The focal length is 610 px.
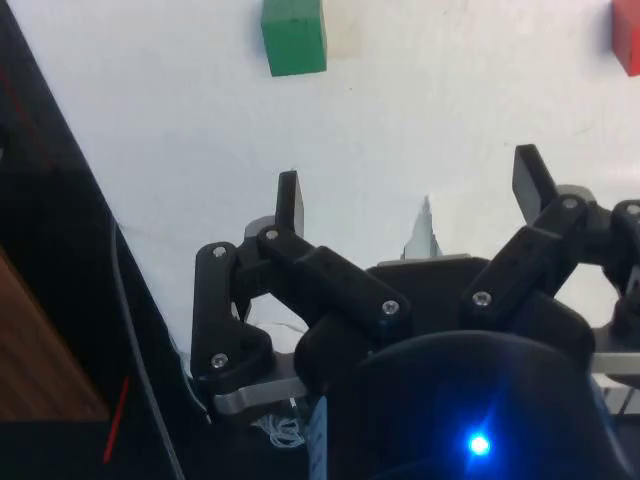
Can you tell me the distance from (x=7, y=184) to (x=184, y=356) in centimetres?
101.3

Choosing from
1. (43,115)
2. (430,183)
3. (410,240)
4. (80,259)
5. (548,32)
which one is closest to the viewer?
(548,32)

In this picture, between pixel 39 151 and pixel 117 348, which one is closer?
pixel 39 151

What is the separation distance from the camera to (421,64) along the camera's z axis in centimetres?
57.2

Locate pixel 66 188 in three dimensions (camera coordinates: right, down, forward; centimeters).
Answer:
(-69.3, -16.9, 166.2)

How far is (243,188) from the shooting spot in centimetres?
68.9

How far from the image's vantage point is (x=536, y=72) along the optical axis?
0.575 metres

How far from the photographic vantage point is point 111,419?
5.924ft

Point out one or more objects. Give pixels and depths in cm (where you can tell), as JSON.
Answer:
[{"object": "green block", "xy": [294, 37], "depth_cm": 50.2}, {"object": "red block", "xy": [630, 34]}]

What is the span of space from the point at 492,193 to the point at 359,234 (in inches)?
6.35

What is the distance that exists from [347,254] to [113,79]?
336mm

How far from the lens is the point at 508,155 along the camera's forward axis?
25.38 inches

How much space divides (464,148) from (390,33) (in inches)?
6.04

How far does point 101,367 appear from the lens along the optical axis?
1981 millimetres

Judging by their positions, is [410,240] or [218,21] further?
[410,240]

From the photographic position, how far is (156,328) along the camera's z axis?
161.0 cm

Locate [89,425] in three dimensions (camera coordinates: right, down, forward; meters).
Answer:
(-0.678, 0.509, 1.787)

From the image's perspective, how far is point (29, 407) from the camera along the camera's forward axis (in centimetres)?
177.3
